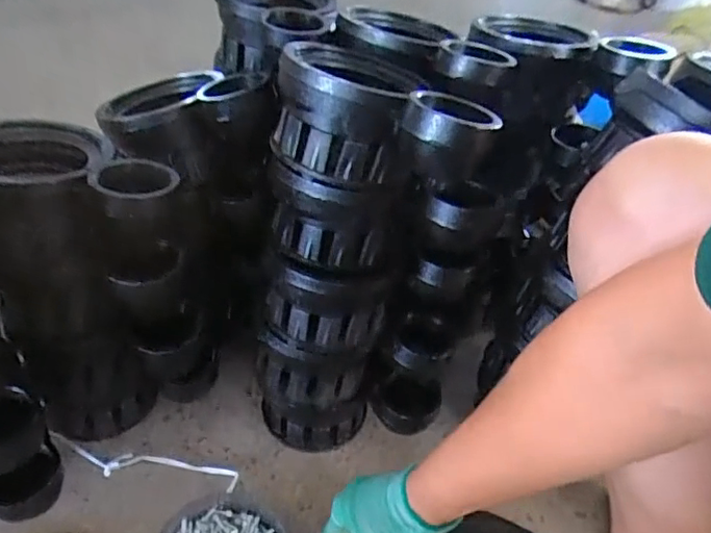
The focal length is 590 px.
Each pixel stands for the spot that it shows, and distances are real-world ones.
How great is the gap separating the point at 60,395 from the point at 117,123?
0.31m

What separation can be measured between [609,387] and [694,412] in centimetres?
4.3

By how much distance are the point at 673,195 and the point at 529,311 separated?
268 mm

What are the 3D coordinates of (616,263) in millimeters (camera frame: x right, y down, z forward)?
(176, -2, 399)

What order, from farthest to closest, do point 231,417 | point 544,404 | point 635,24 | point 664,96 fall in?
point 635,24
point 231,417
point 664,96
point 544,404

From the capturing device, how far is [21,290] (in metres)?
0.55

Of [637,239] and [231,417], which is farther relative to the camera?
[231,417]

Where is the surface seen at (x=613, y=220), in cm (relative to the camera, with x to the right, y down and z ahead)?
(17.6, -3.2, 40.4)

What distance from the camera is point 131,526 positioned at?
649mm

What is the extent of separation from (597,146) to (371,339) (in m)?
0.29

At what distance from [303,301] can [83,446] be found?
0.35m

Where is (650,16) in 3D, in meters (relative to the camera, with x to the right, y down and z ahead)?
(1.234, -1.050, 2.482)

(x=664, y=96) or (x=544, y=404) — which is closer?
(x=544, y=404)

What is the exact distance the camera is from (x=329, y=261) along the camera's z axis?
56.8 centimetres

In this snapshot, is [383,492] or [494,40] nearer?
[383,492]

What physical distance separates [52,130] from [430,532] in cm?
51.5

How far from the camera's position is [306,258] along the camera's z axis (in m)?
0.57

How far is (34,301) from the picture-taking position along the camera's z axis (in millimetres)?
562

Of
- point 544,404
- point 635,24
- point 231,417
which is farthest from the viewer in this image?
point 635,24

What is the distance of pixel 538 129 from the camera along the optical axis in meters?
0.69

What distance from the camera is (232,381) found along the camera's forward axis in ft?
2.65

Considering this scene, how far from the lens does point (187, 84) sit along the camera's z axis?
0.70 m

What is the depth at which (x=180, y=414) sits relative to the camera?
0.74 meters
